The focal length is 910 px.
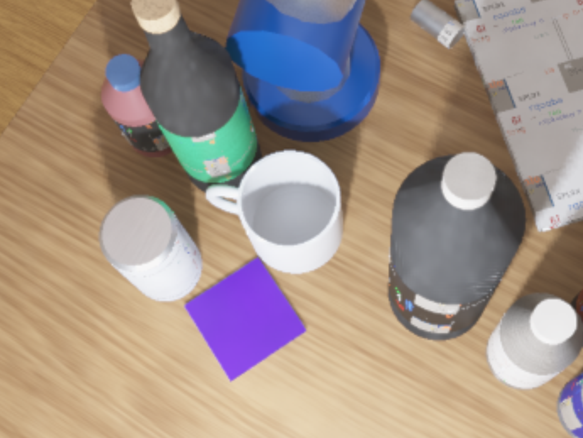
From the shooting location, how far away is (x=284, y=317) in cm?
83.1

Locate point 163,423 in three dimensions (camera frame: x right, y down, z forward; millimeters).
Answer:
(-115, 182, 819)

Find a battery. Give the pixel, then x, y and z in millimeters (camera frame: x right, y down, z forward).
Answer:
(436, 22), at (142, -192, 884)

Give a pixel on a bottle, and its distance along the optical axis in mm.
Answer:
[452, 244], 576 mm

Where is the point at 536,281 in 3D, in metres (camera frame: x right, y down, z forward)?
(0.220, 0.056, 0.827)

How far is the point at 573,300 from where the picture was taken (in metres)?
0.80

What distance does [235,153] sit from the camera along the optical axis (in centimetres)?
79.4

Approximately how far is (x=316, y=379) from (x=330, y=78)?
26.7 centimetres

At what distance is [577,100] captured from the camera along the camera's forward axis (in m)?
0.86

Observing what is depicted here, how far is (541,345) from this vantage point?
2.213ft

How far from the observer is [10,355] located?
849 mm

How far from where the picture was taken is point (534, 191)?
83.8cm

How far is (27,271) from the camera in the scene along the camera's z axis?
0.87m
